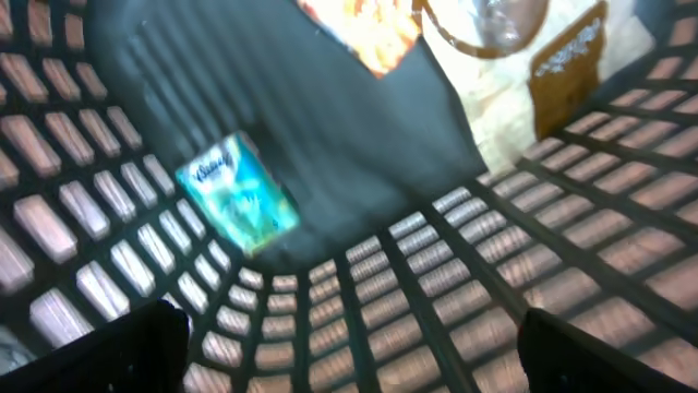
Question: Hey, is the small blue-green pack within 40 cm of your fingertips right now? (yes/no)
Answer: Yes.

